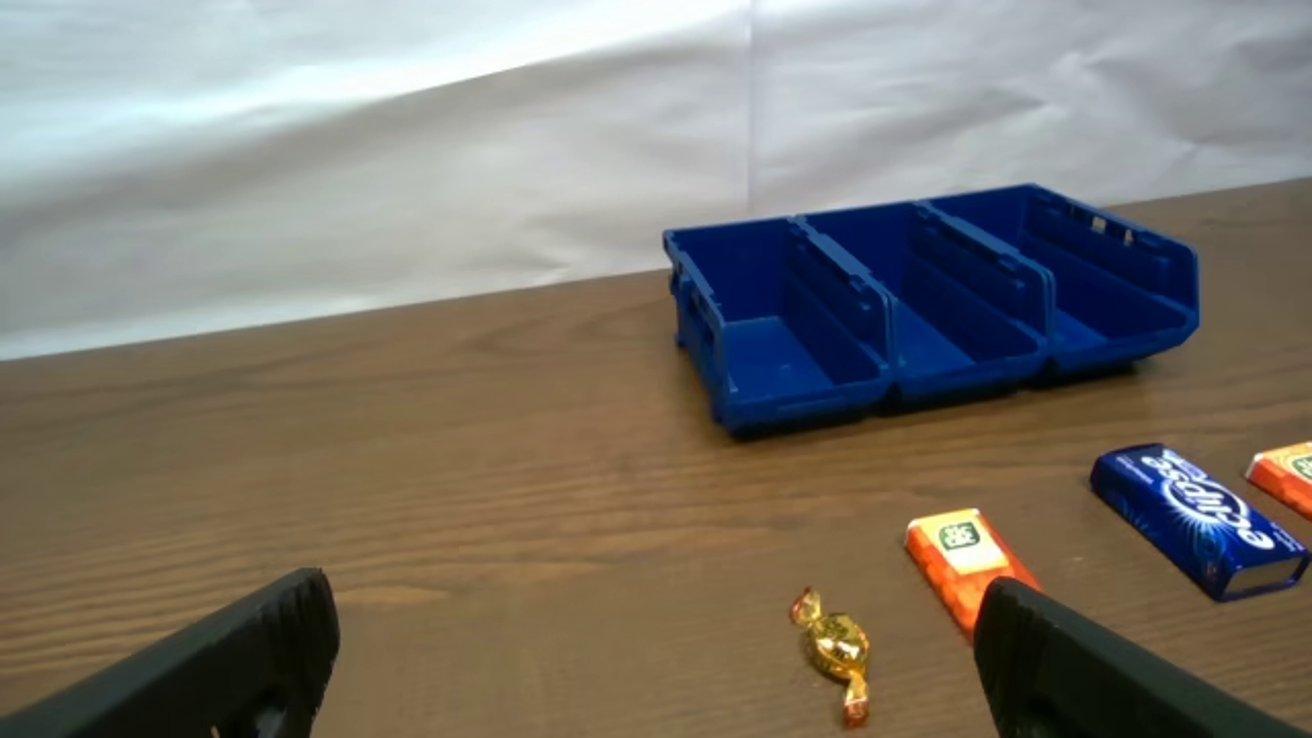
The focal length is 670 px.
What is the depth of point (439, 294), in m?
0.601
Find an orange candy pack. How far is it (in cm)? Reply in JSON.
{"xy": [964, 556], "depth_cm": 29.4}
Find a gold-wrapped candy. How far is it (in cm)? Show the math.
Position in the image: (835, 636)
Edges: (816, 666), (867, 638)
Size in the image = √((867 - 816)² + (666 - 638)²) = 58 px
True size ≈ 2.3 cm
Distance from the camera = focal length · true size / size in the image = 670 · 2.3 / 58 = 26.6 cm
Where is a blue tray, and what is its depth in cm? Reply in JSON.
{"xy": [927, 300], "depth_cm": 49.1}
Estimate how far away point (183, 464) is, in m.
0.422
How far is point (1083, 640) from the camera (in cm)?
7.2
